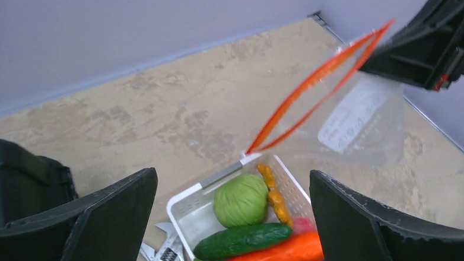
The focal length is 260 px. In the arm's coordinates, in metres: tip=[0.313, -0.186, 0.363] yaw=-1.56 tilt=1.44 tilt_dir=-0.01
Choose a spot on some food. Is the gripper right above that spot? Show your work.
Food: at (240, 240)
Where the gripper would land: (214, 256)
Offset right in the picture ~ 0.036 m
Offset up in the picture ~ 0.018 m
Picture right, in the arm's axes = (cos(yaw), sin(yaw)) = (cos(-1.56), sin(-1.56)) = (0.011, -1.000)
Picture up, in the arm's axes = (-sin(yaw), cos(yaw)) = (1.000, 0.011)
Move = offset right * picture right + offset up * picture up = 0.036 * (0.011, -1.000) + 0.018 * (1.000, 0.011) = (0.018, -0.036) m
Goal = tip + move = (0.313, -0.186) + (0.018, -0.036) = (0.331, -0.222) m
Distance to move = sqrt(0.018**2 + (-0.036)**2) = 0.040 m
Lined up (within 0.02 m)? 0.040 >= 0.02, so no
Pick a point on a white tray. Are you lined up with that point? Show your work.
White tray: at (190, 206)
Where the gripper would land: (214, 256)
Offset right in the picture ~ -0.047 m
Offset up in the picture ~ 0.083 m
Picture right, in the arm's axes = (cos(yaw), sin(yaw)) = (cos(-1.56), sin(-1.56)) = (0.011, -1.000)
Picture up, in the arm's axes = (-sin(yaw), cos(yaw)) = (1.000, 0.011)
Move = offset right * picture right + offset up * picture up = -0.047 * (0.011, -1.000) + 0.083 * (1.000, 0.011) = (0.082, 0.048) m
Goal = tip + move = (0.313, -0.186) + (0.082, 0.048) = (0.395, -0.138) m
Distance to move = sqrt(0.082**2 + 0.048**2) = 0.095 m
Lined up (within 0.02 m)? 0.095 >= 0.02, so no
